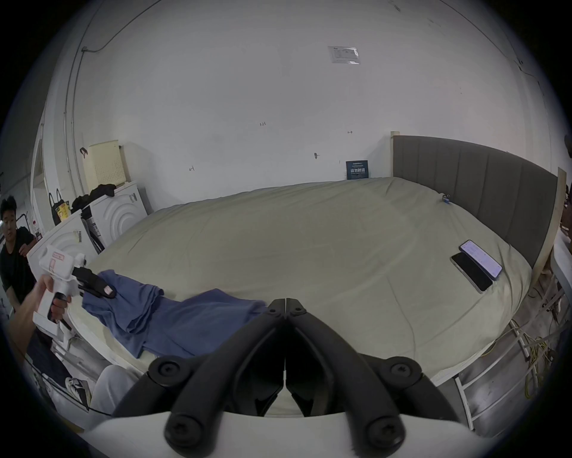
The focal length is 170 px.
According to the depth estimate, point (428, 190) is 62 centimetres from the camera.
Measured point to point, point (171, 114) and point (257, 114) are 74 centimetres apart.
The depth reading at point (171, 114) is 95 centimetres.
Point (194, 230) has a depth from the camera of 70 centimetres.
